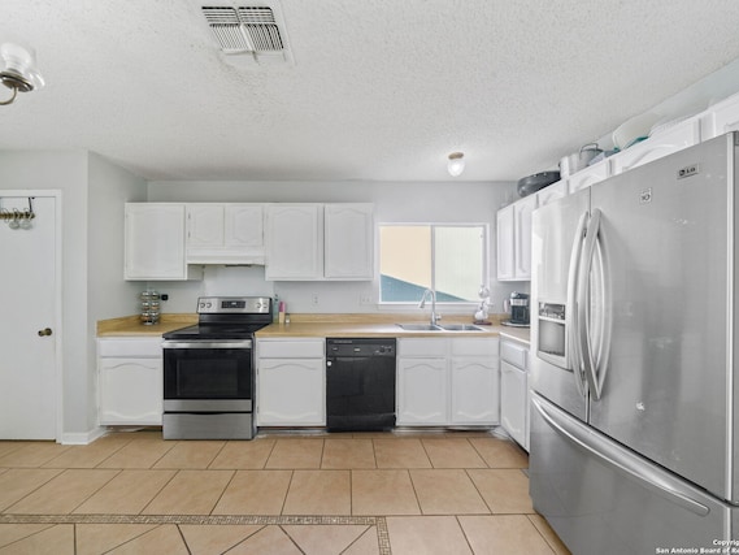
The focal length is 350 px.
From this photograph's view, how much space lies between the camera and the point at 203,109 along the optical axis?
7.01ft

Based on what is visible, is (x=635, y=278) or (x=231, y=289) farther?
(x=231, y=289)

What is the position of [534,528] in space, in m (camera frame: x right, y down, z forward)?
(0.87, 1.33, 1.91)

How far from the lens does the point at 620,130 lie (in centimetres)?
222

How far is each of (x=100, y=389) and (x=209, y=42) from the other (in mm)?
2872

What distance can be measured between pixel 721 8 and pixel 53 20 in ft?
8.80

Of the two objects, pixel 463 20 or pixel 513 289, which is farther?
pixel 513 289

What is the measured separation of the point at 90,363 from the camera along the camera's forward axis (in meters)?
2.79

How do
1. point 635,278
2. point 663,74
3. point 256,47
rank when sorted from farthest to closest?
1. point 663,74
2. point 256,47
3. point 635,278

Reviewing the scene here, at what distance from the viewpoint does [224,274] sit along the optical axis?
11.8 feet

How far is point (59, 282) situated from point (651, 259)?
379 centimetres

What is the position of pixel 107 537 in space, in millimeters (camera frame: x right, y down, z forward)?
(-1362, 1343, 1737)

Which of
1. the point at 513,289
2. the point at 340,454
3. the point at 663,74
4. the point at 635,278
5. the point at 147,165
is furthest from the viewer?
the point at 513,289

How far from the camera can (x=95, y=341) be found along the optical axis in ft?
9.29

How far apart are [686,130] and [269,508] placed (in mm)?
2894

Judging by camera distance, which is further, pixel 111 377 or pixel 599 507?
pixel 111 377

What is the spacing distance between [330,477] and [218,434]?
44.1 inches

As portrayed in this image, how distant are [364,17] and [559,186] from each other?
194cm

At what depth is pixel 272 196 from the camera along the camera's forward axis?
3.65 metres

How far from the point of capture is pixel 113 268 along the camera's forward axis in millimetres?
3064

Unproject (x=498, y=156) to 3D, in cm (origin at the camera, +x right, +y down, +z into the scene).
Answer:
(108, -103, 303)

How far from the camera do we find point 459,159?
2908mm

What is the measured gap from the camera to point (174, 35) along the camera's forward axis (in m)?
1.49
